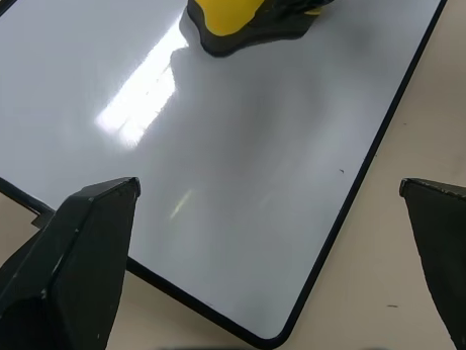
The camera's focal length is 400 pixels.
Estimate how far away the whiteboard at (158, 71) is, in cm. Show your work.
True size ≈ 18.5 cm
Edge pixels: (14, 3), (361, 168)
Size in the image = √((361 - 14)² + (168 - 3)²) = 384 px
Depth = focal length × true size / size in the image = 400 × 18.5 / 384 = 19.3 cm
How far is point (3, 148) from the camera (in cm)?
15.4
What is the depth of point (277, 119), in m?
0.209
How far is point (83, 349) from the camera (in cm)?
6.8
